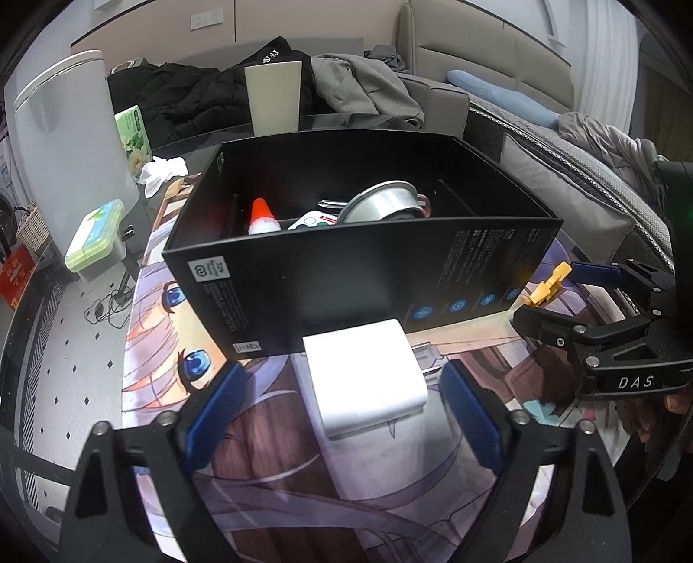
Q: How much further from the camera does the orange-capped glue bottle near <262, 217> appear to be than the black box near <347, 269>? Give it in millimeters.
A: 66 millimeters
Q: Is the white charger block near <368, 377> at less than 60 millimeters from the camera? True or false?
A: false
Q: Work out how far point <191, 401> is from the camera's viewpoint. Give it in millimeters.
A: 73 millimeters
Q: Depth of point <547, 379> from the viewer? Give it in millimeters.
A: 118 millimeters
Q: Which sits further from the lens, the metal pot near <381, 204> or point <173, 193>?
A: point <173, 193>
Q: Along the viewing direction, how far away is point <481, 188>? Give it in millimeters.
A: 154 millimeters
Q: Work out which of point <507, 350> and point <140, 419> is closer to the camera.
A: point <140, 419>
